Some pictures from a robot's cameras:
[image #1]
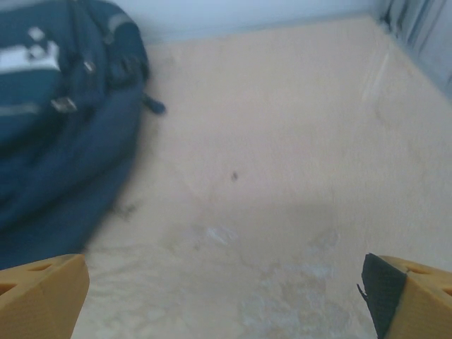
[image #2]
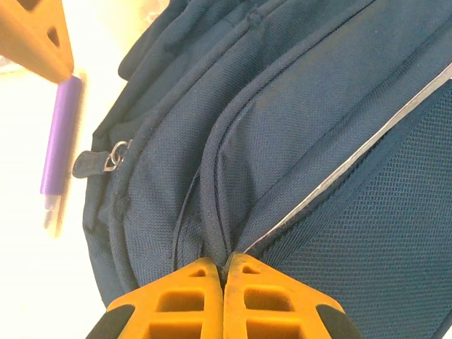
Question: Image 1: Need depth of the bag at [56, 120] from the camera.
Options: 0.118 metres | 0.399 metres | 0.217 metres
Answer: 0.217 metres

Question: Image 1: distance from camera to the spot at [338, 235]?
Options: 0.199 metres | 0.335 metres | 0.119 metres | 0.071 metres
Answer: 0.199 metres

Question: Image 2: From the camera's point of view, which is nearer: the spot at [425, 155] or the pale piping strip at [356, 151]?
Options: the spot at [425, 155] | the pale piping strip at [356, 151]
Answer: the pale piping strip at [356, 151]

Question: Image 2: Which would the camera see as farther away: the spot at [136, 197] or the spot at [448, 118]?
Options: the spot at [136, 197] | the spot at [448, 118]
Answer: the spot at [448, 118]

